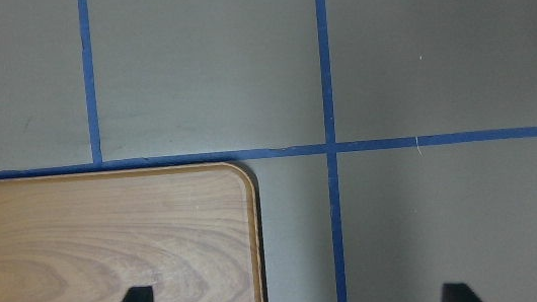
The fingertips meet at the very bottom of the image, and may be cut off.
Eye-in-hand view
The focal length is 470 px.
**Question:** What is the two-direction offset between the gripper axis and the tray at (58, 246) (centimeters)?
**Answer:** Left: 22.4 centimeters and down: 10.4 centimeters

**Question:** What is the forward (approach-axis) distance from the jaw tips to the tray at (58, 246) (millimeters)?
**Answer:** 326 millimeters

